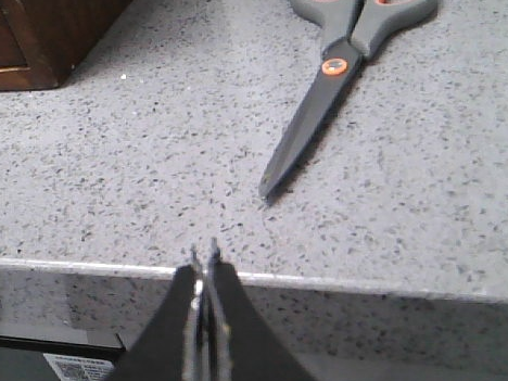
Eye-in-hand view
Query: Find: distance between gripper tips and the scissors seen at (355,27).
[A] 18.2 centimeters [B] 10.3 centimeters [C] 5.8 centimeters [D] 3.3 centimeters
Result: [A] 18.2 centimeters
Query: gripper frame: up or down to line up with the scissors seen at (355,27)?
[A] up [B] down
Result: [A] up
